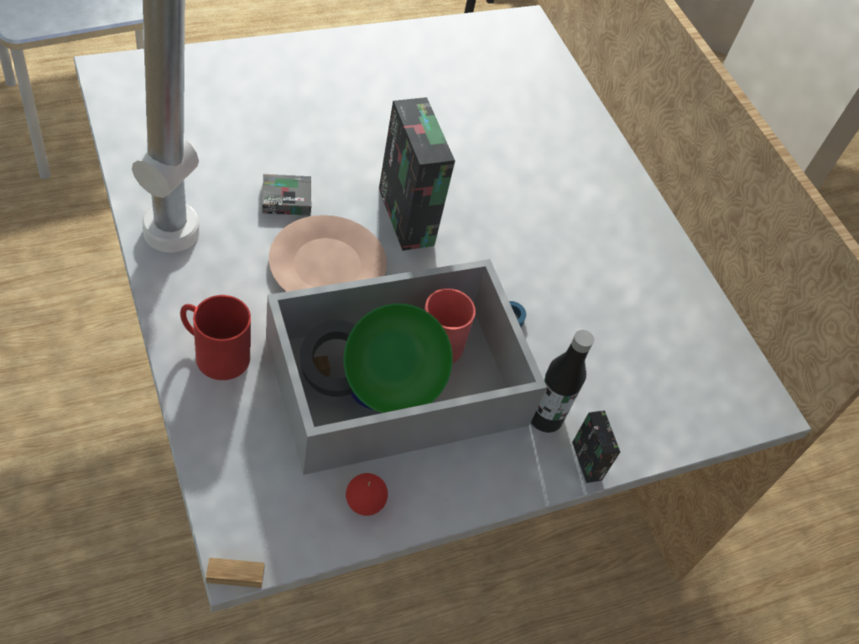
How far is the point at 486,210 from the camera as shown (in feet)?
6.222

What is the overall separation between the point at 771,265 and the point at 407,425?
71.7cm

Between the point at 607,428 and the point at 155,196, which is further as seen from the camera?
the point at 155,196

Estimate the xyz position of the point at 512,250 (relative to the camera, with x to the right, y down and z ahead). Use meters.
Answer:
(0.156, -0.134, 1.848)

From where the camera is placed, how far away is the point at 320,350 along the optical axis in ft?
5.409

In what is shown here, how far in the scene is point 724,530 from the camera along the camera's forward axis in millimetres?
2030

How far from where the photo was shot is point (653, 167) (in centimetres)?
200.0

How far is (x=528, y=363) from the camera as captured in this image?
1.554m

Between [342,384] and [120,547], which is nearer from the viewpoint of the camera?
[342,384]

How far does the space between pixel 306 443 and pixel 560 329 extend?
0.545 m

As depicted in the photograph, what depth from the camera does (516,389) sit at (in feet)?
4.994

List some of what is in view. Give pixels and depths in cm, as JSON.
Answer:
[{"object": "bottle", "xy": [563, 383], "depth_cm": 151.3}, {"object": "cube", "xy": [322, 365], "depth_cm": 160.4}]

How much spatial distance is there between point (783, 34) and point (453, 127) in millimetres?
1226

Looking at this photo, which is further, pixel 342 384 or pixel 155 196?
pixel 155 196

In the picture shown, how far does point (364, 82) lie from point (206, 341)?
2.580 feet

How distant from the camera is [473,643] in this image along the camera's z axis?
6.887 feet

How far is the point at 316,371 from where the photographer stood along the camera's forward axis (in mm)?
1541

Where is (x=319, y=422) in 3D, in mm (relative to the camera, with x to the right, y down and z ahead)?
(-175, 159, 1570)
